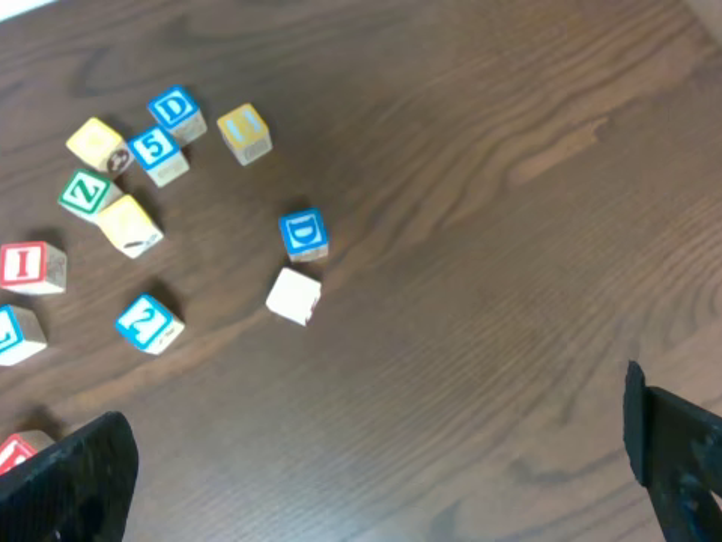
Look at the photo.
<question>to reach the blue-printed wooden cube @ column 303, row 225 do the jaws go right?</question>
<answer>No</answer>
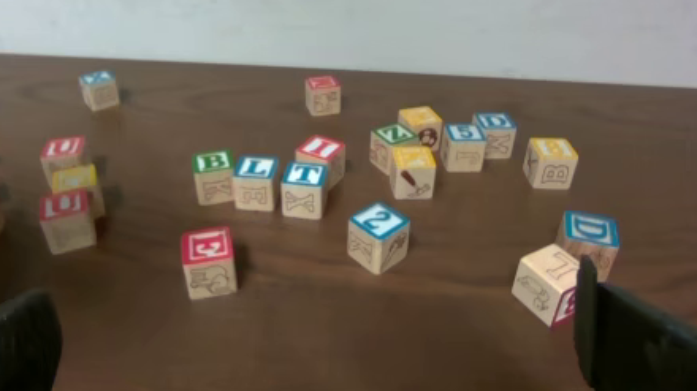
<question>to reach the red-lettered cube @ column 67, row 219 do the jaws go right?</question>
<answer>No</answer>
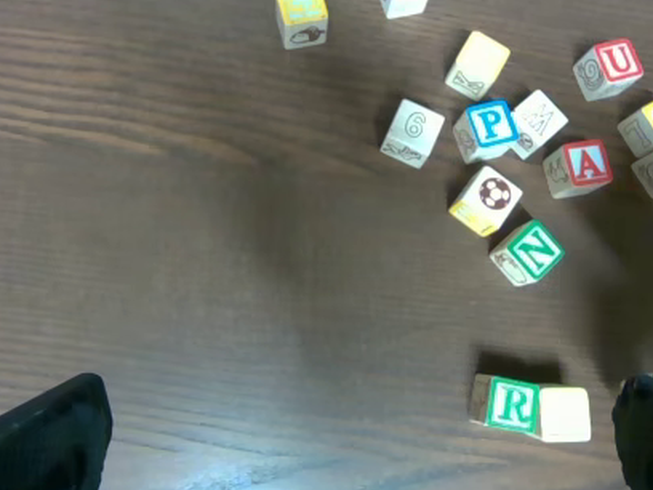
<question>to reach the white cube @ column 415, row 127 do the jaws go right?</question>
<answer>Yes</answer>
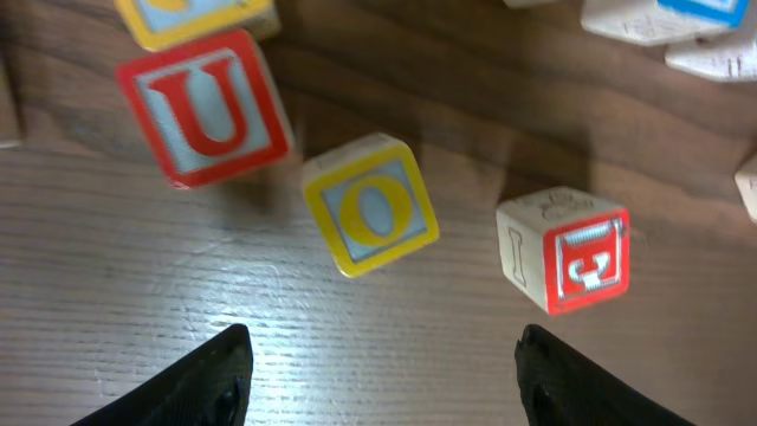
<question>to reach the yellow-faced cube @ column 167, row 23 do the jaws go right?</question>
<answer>No</answer>
